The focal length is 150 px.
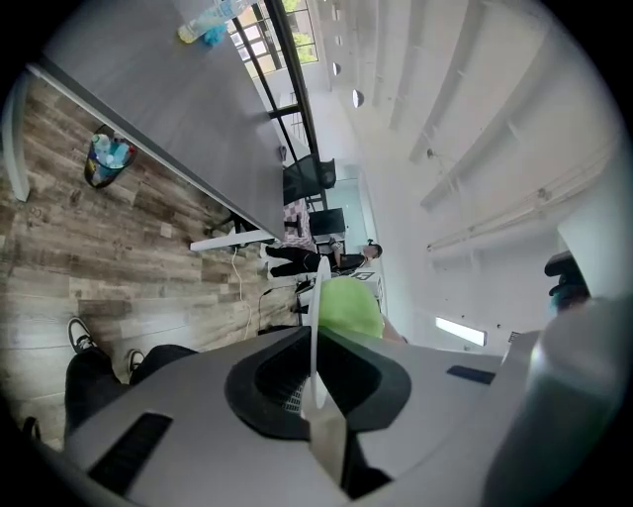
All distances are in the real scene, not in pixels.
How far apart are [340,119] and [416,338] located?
6338 mm

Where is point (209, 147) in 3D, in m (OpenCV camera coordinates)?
(-0.253, -0.260, 0.270)

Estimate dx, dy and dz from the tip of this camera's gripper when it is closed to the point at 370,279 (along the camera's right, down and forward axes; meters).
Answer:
(0.102, -0.004, 0.170)

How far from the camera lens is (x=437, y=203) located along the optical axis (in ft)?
8.640

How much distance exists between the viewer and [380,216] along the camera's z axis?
3624 mm

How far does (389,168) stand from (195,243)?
452.0 centimetres

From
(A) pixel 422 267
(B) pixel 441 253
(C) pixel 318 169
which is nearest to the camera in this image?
(C) pixel 318 169

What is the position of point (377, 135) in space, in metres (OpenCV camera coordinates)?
(1.790, -3.388, 3.397)

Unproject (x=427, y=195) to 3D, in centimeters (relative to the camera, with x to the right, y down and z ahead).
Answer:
(250.8, -130.3, 271.7)

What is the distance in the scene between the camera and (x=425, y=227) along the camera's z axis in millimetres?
3043

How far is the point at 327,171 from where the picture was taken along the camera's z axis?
3.793 feet

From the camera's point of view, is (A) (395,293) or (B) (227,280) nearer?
(B) (227,280)

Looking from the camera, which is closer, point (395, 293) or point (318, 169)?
point (318, 169)

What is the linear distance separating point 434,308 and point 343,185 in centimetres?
402.2

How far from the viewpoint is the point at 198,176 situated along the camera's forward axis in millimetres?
247

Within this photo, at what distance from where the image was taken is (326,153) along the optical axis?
152.64 inches

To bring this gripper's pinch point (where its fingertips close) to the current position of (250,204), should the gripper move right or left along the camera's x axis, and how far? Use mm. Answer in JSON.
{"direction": "left", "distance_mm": 229}

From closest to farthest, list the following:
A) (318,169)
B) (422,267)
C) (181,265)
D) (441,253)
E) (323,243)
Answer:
(181,265), (318,169), (323,243), (441,253), (422,267)

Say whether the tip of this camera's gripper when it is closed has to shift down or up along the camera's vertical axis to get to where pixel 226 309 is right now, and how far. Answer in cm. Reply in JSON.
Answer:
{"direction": "down", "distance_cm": 40.0}

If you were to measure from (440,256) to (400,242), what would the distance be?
1.077 m

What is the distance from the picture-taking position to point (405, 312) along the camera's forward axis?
341.8 cm

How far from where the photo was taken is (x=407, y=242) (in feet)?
11.541

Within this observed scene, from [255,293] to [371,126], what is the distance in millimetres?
5014

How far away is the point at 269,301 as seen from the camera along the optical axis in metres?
1.868

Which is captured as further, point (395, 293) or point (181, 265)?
point (395, 293)

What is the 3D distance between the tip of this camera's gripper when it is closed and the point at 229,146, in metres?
0.527

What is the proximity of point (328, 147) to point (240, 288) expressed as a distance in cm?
438.1
